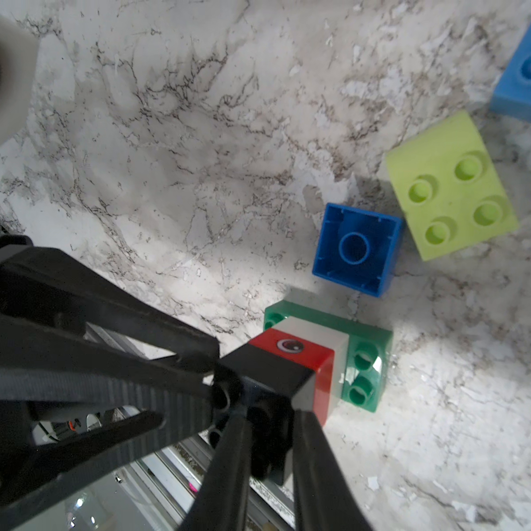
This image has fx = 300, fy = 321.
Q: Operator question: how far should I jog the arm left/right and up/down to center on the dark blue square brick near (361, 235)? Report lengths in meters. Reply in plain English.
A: The sideways and vertical offset from the gripper's axis to the dark blue square brick near (361, 235) is 0.040 m right and 0.041 m up.
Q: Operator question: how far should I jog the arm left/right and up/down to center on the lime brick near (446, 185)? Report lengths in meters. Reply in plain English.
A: The sideways and vertical offset from the gripper's axis to the lime brick near (446, 185) is 0.066 m right and 0.063 m up.
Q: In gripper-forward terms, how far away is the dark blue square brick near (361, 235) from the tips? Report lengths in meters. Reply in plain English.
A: Along the gripper's pointing direction, the dark blue square brick near (361, 235) lies ahead of the fingertips by 0.057 m.
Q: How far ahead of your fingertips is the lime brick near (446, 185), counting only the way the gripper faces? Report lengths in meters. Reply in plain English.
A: Along the gripper's pointing direction, the lime brick near (446, 185) lies ahead of the fingertips by 0.049 m.
